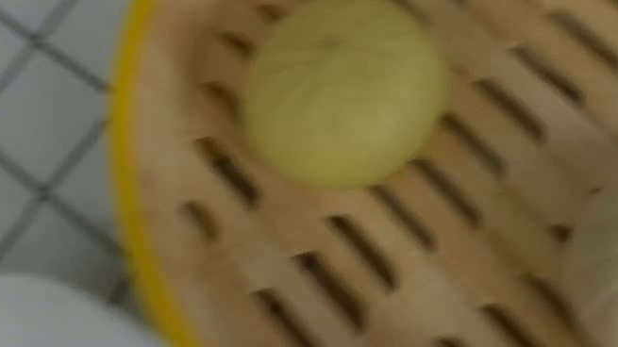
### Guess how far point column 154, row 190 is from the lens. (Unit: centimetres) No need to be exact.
Point column 154, row 190 sits about 25 centimetres away.

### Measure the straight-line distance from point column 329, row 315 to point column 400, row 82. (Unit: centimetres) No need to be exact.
That's roughly 7 centimetres.

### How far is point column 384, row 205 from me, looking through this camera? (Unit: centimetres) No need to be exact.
26 centimetres from the camera.

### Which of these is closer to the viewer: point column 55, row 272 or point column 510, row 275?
Closer: point column 510, row 275

